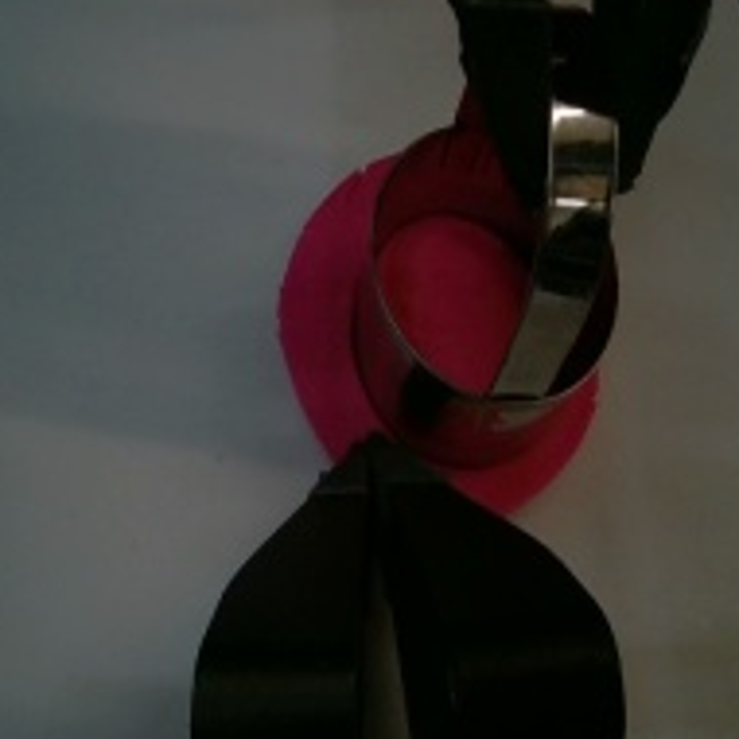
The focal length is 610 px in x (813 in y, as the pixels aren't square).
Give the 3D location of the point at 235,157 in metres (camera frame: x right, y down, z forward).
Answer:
(-0.040, -0.047, 0.179)

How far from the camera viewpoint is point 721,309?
0.572 ft

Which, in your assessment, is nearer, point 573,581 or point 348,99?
point 573,581

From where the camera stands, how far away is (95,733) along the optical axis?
12.8cm

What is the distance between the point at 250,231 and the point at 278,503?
60 millimetres

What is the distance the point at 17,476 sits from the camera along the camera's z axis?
0.476ft

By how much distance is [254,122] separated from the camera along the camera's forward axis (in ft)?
0.602

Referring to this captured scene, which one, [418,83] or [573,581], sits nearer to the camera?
[573,581]

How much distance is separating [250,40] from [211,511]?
0.115m

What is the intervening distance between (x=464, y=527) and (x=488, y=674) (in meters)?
0.029

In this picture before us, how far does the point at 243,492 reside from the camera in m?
0.147

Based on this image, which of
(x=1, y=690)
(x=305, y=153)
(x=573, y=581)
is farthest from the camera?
(x=305, y=153)

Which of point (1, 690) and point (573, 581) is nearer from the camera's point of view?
point (573, 581)

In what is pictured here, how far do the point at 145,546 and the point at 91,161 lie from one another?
0.294 ft

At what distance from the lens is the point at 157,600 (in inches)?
5.42

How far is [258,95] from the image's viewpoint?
0.187 meters

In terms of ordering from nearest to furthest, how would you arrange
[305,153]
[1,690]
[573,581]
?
[573,581]
[1,690]
[305,153]

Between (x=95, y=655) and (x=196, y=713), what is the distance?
0.256 ft

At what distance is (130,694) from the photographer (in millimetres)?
131

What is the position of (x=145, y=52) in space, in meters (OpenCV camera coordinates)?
(-0.071, -0.075, 0.191)

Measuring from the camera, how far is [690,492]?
0.514 ft

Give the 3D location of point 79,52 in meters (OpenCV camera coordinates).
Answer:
(-0.092, -0.075, 0.189)

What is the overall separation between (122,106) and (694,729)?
19.7 centimetres
